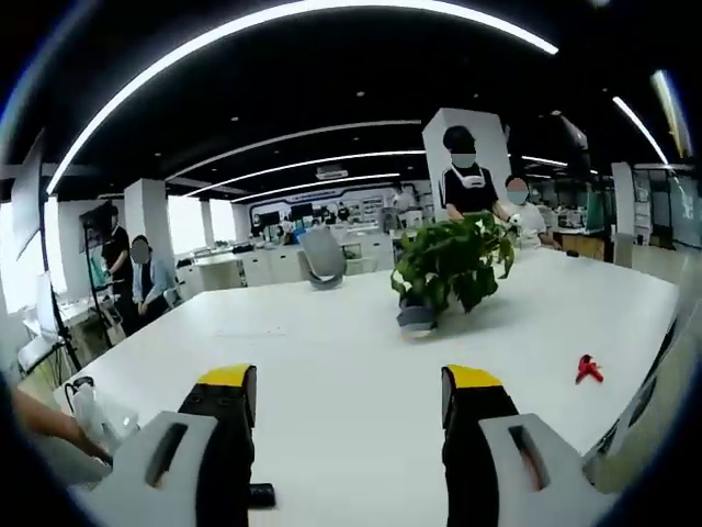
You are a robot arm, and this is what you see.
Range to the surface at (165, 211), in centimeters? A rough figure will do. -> The surface at (165, 211) has a depth from the camera of 357 centimeters.
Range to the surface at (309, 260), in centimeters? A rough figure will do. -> The surface at (309, 260) has a depth from the camera of 169 centimeters.
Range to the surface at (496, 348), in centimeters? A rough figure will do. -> The surface at (496, 348) has a depth from the camera of 42 centimeters.
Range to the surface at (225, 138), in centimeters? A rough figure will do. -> The surface at (225, 138) has a depth from the camera of 292 centimeters.
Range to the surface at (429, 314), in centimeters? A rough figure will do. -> The surface at (429, 314) has a depth from the camera of 53 centimeters.
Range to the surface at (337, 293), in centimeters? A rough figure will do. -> The surface at (337, 293) has a depth from the camera of 97 centimeters.
